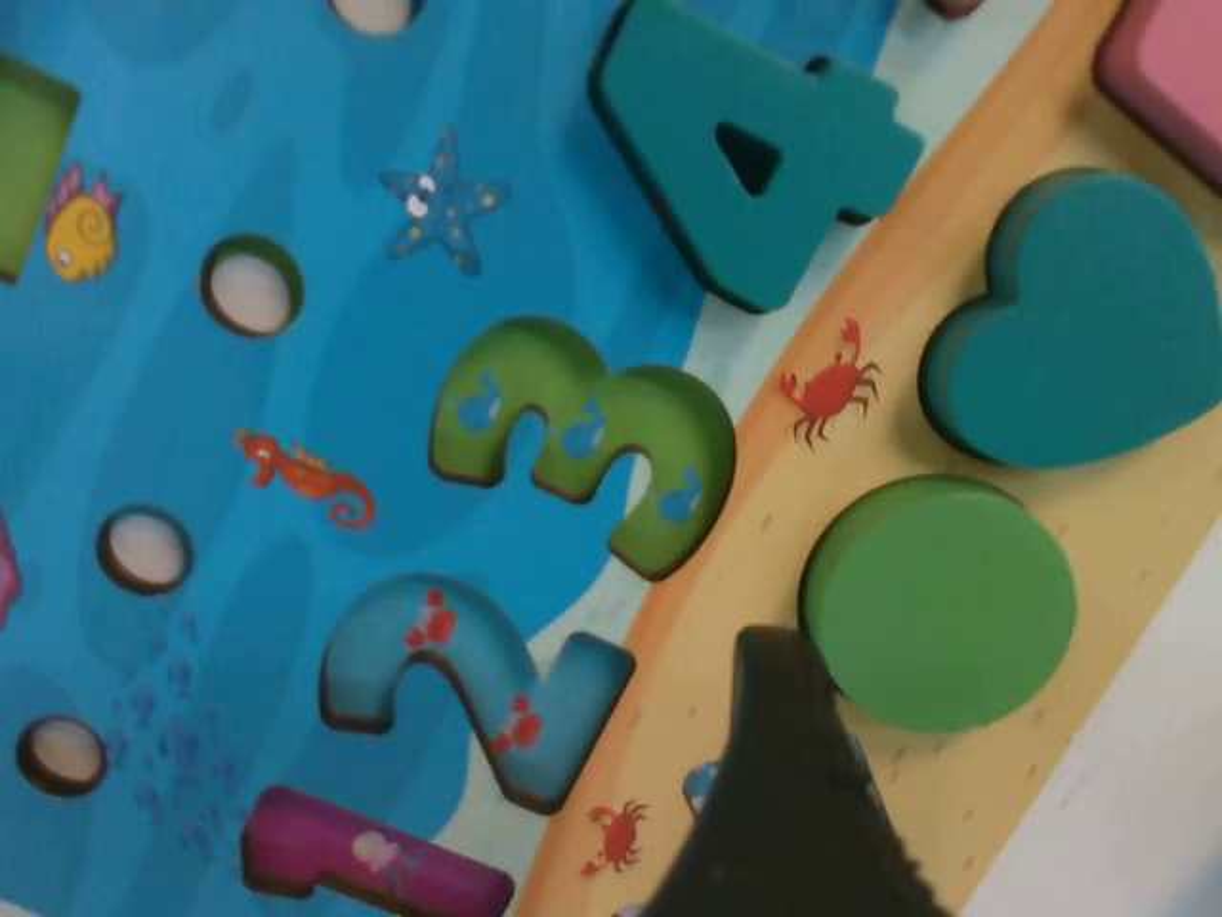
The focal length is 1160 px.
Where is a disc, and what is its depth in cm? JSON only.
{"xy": [936, 600], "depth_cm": 15.6}
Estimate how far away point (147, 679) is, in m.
0.165
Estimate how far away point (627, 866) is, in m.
0.173
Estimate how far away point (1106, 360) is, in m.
0.148
